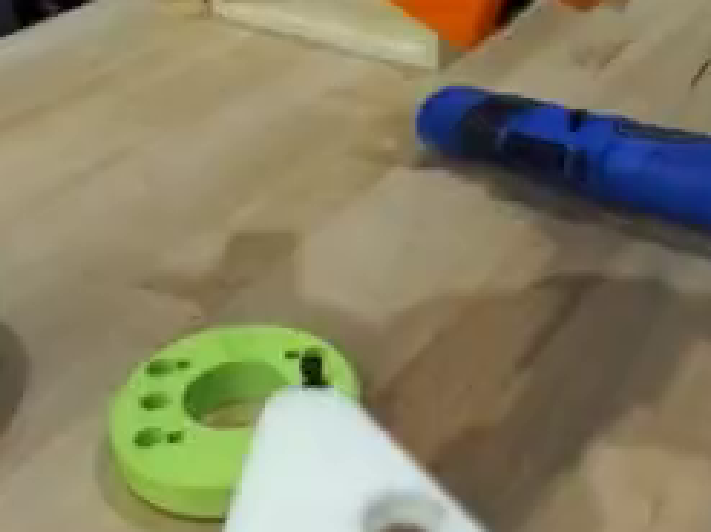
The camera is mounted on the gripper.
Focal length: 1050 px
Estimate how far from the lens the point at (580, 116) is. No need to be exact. 0.53 metres.
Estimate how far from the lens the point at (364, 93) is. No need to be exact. 0.65 metres.
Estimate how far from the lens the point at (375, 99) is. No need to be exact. 0.64 metres.
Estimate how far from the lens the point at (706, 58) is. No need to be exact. 0.68 metres.
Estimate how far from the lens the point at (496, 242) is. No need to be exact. 0.51 metres.
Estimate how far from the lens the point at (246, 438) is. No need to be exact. 0.38 metres.
